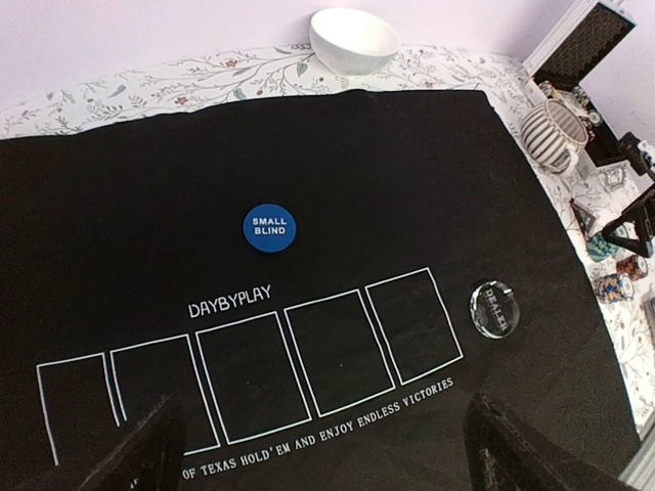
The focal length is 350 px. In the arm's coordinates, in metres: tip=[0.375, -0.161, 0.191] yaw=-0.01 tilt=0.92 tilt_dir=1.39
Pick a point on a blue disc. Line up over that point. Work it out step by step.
Blue disc: at (269, 225)
Spot straight below the gripper: (277, 404)
Offset right in the picture: about -0.014 m
Offset up in the picture: about 0.158 m
Picture right, in the arm's axes = (cos(yaw), sin(yaw)) = (cos(-0.01), sin(-0.01)) = (1.000, -0.010)
Picture up, in the arm's axes = (-sin(yaw), cos(yaw)) = (0.010, 1.000)
Move = offset right * picture right + offset up * picture up = -0.014 * (1.000, -0.010) + 0.158 * (0.010, 1.000) = (-0.012, 0.158) m
New position = tip + move = (0.375, -0.161) + (-0.012, 0.158) = (0.363, -0.003) m
Length of the move = sqrt((-0.012)^2 + 0.158^2) = 0.158 m
Lined up before the move (within 0.02 m)? 0.158 >= 0.02, so no
